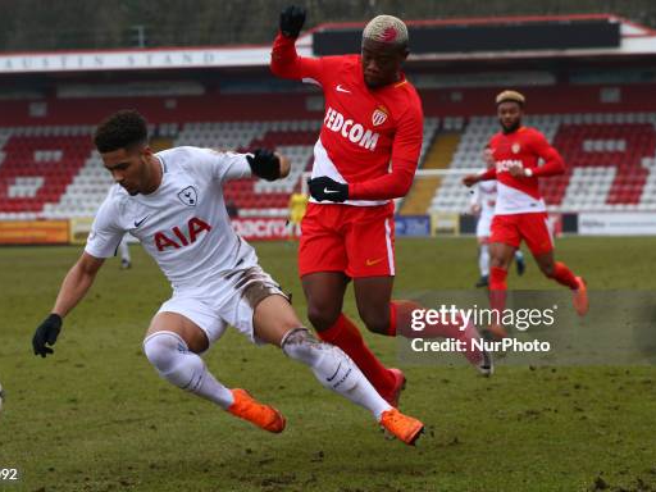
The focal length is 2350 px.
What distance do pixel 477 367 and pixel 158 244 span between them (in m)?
5.39

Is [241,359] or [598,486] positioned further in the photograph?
[241,359]

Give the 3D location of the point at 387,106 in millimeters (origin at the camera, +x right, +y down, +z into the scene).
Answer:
(372, -868, 14664)

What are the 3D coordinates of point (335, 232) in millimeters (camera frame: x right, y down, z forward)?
(45, -87, 15156)

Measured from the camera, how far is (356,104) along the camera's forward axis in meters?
14.9

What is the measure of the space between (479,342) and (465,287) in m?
19.0

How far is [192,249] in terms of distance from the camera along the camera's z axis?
45.5 feet

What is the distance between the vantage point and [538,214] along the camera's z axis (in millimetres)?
23815

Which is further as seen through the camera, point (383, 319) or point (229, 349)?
point (229, 349)

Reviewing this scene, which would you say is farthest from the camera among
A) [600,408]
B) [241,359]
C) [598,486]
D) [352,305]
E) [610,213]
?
[610,213]

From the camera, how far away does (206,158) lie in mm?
13874

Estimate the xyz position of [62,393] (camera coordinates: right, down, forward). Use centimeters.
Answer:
(-213, 118, 1879)

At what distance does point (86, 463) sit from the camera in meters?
13.5

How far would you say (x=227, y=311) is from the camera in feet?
45.2

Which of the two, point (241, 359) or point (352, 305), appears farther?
point (352, 305)

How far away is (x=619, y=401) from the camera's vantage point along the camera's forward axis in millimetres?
16737

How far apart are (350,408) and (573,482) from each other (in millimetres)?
5197

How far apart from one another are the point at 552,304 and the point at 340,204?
13259 mm

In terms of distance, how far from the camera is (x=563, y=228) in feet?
247

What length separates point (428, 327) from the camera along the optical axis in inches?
661

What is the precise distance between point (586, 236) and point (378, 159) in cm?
5881

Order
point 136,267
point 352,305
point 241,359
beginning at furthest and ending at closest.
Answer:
1. point 136,267
2. point 352,305
3. point 241,359

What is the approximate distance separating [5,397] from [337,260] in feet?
14.2
